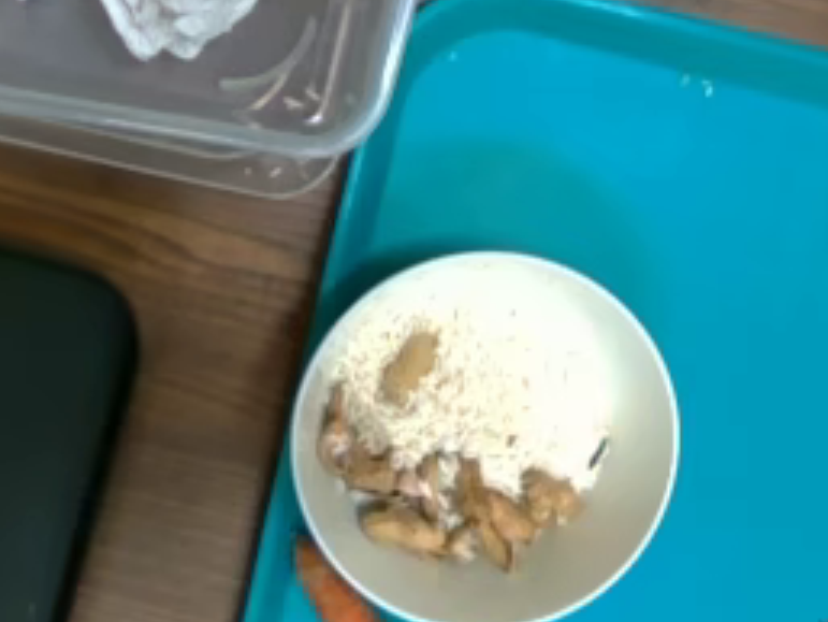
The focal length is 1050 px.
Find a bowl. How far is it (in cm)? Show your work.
Pixel: (468, 601)
Endpoints: (291, 443), (678, 443)
Apparent size = 678 - 291 = 387 px
Physical size ≈ 12.2 cm
Depth = focal length × physical size / apparent size = 1050 × 12.2 / 387 = 33.1 cm
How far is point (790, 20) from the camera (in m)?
0.36
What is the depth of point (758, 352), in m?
0.37
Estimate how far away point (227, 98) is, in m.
0.35
